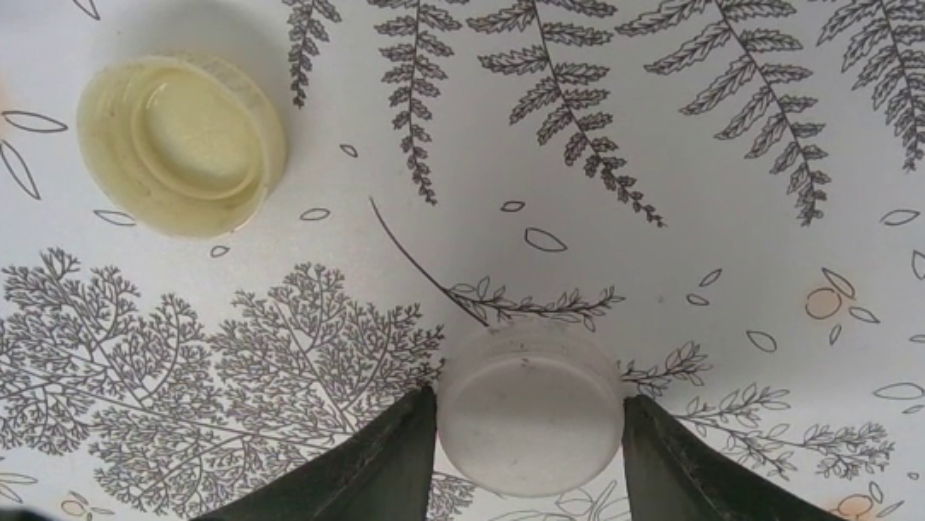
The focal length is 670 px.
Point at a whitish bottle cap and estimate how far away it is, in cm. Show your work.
Location: (531, 407)
Opposite edges: (439, 409), (622, 409)
Apparent span = 622 - 439 = 183 px
Actual span ≈ 3.8 cm
Depth = focal length * actual span / apparent span = 670 * 3.8 / 183 = 13.9 cm
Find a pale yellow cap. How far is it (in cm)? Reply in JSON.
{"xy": [181, 142], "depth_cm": 11.9}
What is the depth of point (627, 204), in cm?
12.6
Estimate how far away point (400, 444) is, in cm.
11.2
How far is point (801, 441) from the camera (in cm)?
15.7
